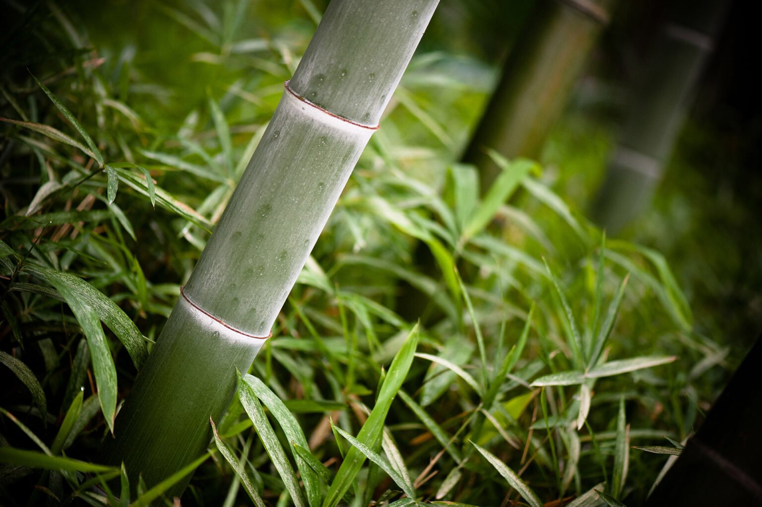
**Question:** How wide is the narrow green leaf at (270, 440), for grasping purposes?
**Answer:** about 14 millimeters

**Question:** Can you tell how far the brown ring on bamboo at (326, 110) is from the camera?
**Answer:** about 502 millimeters

**Question:** Kindly provide the distance between the narrow green leaf at (270, 440) and the brown ring on bamboo at (326, 110).
**Answer:** about 298 millimeters

**Question:** The brown ring on bamboo at (326, 110) — how long is it?
**Answer:** about 88 millimeters

